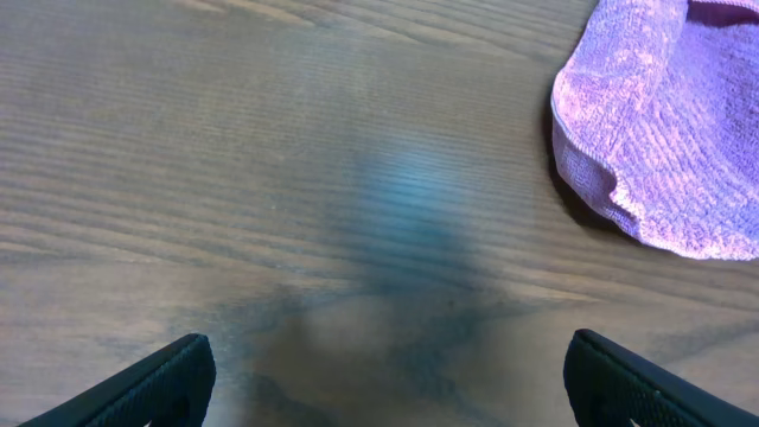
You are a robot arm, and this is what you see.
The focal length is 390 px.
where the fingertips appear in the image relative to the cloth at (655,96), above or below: Below.
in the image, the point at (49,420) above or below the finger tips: Below.
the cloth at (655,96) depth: 27.9 cm.
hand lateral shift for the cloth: 20.0 cm right.
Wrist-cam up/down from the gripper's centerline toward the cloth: Up.
